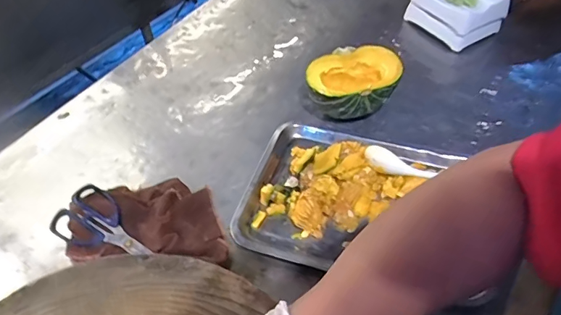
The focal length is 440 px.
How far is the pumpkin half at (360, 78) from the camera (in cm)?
71.3
